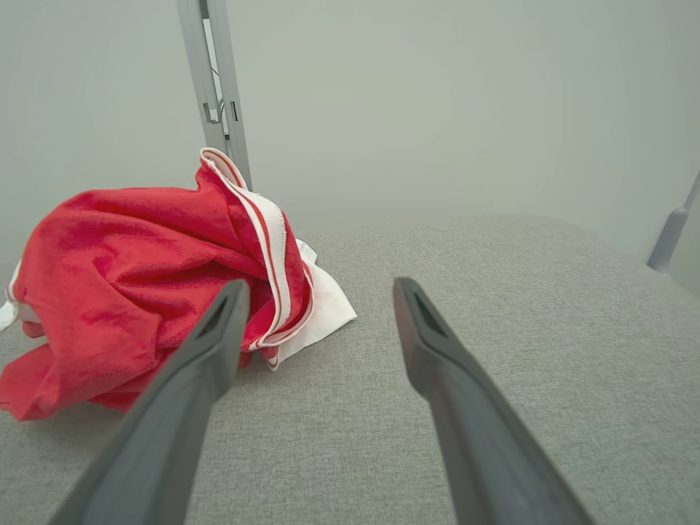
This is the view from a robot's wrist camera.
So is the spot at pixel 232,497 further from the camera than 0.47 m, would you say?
no

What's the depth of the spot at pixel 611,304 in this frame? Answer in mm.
348

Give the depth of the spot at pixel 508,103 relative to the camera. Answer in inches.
28.4

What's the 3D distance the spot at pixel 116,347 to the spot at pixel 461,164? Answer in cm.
73.5

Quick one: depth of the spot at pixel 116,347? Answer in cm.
17.6

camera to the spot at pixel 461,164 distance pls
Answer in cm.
77.3

